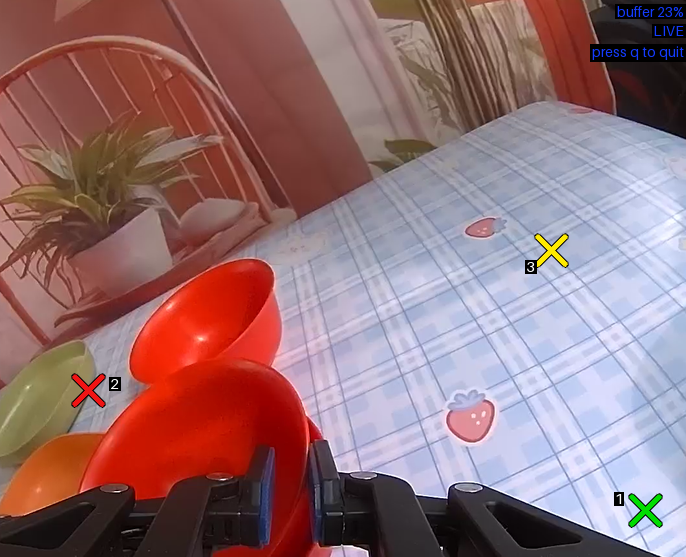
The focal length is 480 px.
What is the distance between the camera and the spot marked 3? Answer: about 28.9 cm
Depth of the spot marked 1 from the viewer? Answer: about 14.6 cm
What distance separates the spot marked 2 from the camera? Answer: about 39.2 cm
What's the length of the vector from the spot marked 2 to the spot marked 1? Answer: about 43.4 cm
